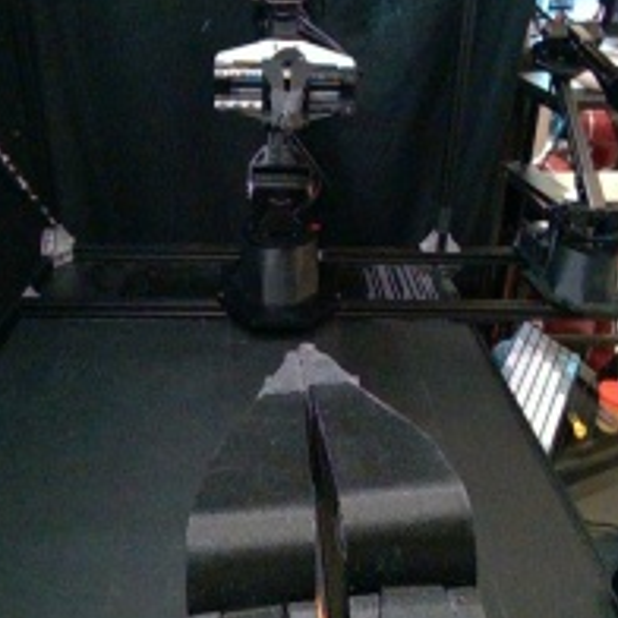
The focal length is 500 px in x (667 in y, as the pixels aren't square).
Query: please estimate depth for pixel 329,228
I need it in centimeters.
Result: Approximately 108.5 centimeters.
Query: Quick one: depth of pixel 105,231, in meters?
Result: Approximately 1.094 meters.
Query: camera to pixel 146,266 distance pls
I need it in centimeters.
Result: Approximately 97.9 centimeters.
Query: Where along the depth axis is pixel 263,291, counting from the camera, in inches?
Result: Approximately 30.8 inches.
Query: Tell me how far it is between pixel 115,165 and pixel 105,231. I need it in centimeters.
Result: Approximately 11.9 centimeters.
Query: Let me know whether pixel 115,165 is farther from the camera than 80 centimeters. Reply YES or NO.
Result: YES.
